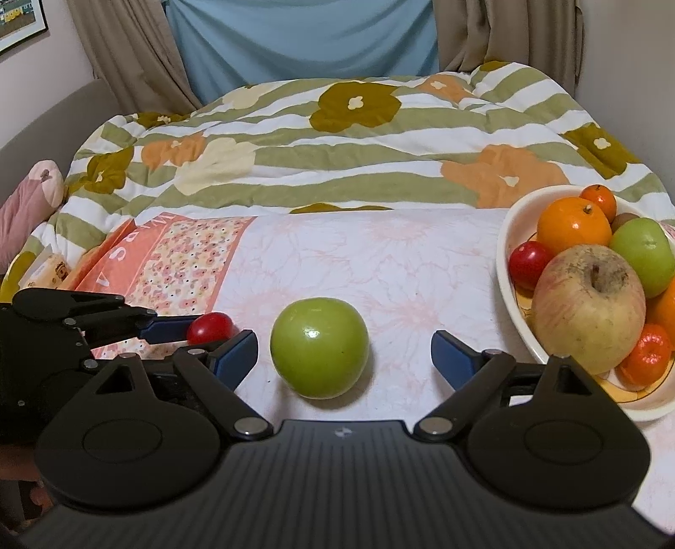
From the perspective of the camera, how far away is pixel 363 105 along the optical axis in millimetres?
777

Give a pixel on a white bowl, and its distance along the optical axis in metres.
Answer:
(508,237), 0.197 metres

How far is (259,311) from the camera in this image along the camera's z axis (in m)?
0.225

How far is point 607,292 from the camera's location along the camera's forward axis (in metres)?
0.115

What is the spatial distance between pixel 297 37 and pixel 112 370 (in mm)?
1456

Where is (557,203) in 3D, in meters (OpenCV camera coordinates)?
(0.154, -0.040, 0.183)

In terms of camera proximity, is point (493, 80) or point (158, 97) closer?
point (493, 80)

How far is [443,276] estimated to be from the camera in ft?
0.723

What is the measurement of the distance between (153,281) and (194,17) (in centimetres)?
143.5

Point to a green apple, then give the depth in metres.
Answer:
(319, 347), 0.152 metres

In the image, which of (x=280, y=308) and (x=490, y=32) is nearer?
(x=280, y=308)

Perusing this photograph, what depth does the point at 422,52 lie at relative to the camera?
3.738 feet

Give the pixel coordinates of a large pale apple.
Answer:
[589,306]

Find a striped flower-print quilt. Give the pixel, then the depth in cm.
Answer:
[338,139], 72.8 cm

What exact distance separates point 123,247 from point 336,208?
14.98 inches

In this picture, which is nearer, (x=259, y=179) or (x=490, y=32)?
(x=259, y=179)

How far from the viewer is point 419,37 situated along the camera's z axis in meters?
1.088

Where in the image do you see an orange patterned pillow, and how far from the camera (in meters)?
(169, 261), 0.281 meters

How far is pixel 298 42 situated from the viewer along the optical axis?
3.727 feet

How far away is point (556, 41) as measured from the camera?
828 millimetres

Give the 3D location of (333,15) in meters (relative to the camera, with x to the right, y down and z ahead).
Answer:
(-0.033, -1.033, 1.041)

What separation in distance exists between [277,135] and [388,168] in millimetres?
358

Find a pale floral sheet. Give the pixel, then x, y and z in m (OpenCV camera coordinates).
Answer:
(400, 270), at (0.044, 0.008, 0.231)
